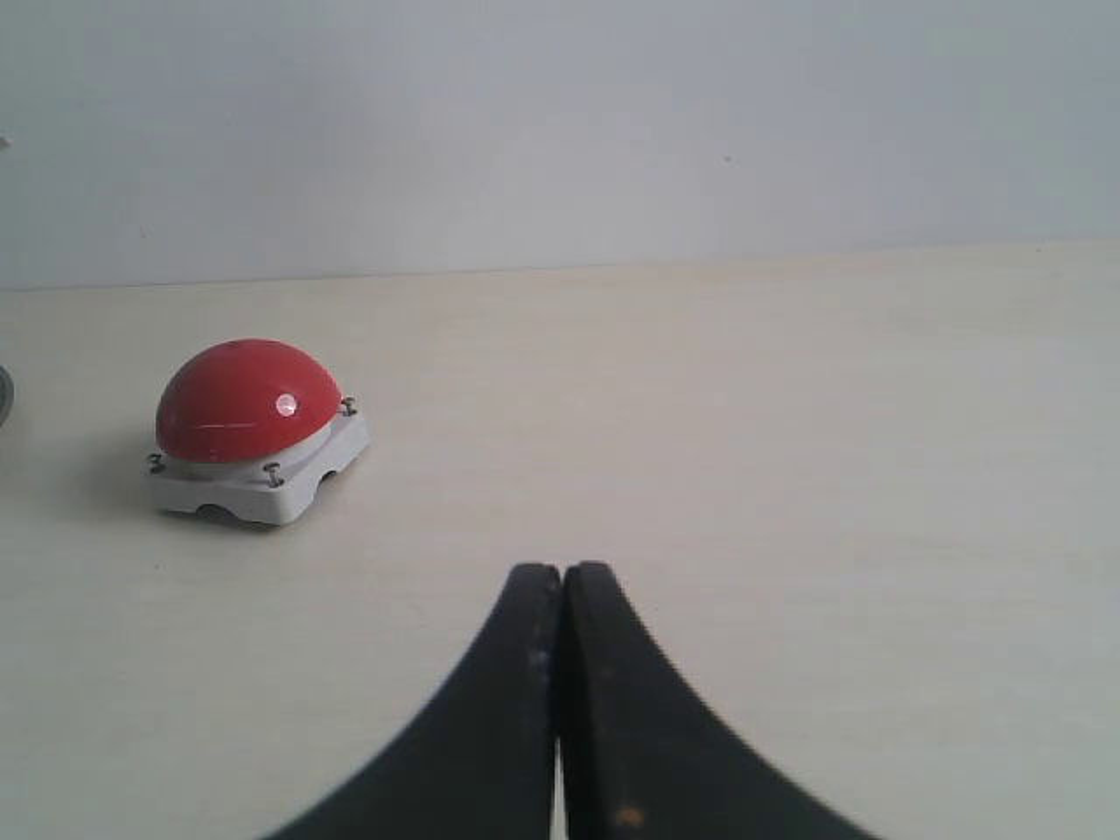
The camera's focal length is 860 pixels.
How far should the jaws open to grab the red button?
~10.4 centimeters
